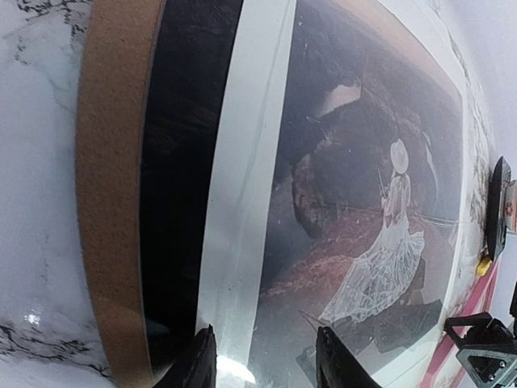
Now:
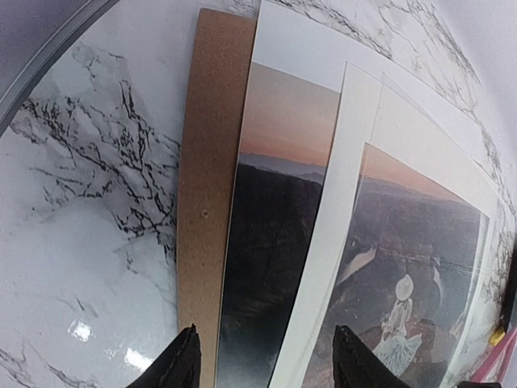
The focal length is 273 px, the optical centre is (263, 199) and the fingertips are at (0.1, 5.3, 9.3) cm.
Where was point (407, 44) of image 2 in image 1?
out of view
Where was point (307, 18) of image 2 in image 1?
out of view
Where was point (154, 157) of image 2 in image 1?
out of view
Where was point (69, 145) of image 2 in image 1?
out of view
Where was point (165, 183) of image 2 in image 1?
out of view
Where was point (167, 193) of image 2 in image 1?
out of view
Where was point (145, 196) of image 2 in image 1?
out of view
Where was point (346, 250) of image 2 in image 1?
[325, 72]
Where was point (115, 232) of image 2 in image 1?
[12, 13]
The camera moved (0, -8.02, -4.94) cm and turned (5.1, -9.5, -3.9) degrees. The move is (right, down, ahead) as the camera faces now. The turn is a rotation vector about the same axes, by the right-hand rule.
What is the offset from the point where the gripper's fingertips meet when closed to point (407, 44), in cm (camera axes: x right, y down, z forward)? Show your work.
Match in image 1: out of view, so can't triangulate
Estimated depth ≈ 19.9 cm
Right of the camera ≈ 13.3 cm
Down from the camera ≈ -14.3 cm
Offset = (right, down, depth) - fingertips = (13.3, -14.3, 19.9) - (0.1, 5.3, 9.3) = (13.2, -19.6, 10.6) cm
If I closed now, would that point be between the fingertips? no
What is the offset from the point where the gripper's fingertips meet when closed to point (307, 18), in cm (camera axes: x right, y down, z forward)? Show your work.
Match in image 1: out of view, so can't triangulate
Estimated depth ≈ 15.3 cm
Right of the camera ≈ 2.9 cm
Down from the camera ≈ -12.0 cm
Offset = (right, down, depth) - fingertips = (2.9, -12.0, 15.3) - (0.1, 5.3, 9.3) = (2.8, -17.3, 6.0) cm
If I closed now, would that point be between the fingertips? no
